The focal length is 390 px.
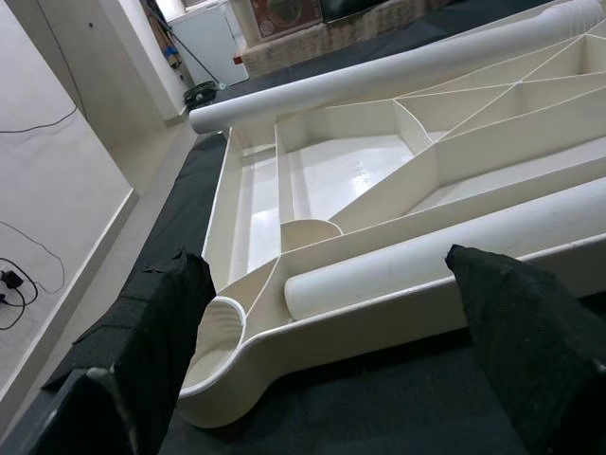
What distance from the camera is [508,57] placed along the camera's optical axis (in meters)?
0.362

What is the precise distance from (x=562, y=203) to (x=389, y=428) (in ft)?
0.388

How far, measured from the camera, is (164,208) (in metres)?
0.408

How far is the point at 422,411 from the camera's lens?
0.153 m

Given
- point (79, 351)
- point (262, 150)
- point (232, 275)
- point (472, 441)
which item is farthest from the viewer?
point (262, 150)

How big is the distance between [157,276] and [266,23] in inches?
42.21

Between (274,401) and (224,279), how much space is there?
0.087 m

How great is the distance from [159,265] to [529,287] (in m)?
0.078

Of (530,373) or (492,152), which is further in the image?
(492,152)

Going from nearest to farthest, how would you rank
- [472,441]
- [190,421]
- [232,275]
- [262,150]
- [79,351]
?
[79,351] → [472,441] → [190,421] → [232,275] → [262,150]

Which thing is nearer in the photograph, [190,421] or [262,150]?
[190,421]

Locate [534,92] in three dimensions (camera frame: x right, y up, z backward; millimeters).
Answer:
(168, 97, -284)

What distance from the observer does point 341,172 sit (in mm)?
330

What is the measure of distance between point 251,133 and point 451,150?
8.88 inches

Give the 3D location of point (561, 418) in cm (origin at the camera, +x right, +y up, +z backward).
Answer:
(4.4, -3.4, -6.7)

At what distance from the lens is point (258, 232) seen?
29.4 cm

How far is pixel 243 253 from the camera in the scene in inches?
10.67

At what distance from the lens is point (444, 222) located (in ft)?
0.632

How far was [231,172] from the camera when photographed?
1.161 ft

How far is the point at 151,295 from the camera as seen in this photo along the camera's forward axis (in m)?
0.076

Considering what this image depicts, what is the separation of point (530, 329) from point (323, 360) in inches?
4.62

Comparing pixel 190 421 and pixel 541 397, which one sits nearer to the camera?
pixel 541 397

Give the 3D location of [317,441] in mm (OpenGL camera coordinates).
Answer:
(4, -88, -156)
